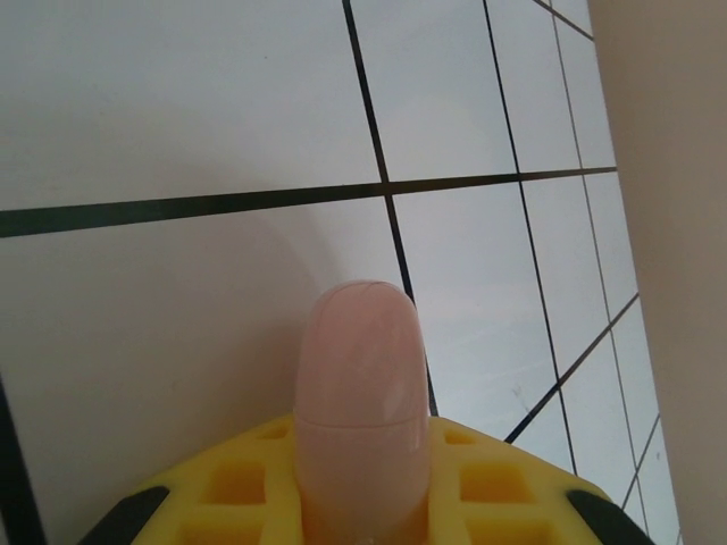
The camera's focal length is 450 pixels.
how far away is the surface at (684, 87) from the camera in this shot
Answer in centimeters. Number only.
36.9
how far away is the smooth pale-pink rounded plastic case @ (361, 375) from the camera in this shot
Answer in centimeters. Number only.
6.7
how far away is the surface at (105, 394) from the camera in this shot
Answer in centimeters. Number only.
7.3
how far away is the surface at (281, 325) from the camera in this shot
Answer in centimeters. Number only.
10.1
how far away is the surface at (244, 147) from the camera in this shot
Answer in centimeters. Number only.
9.9
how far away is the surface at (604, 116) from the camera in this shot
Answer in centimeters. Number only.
33.8
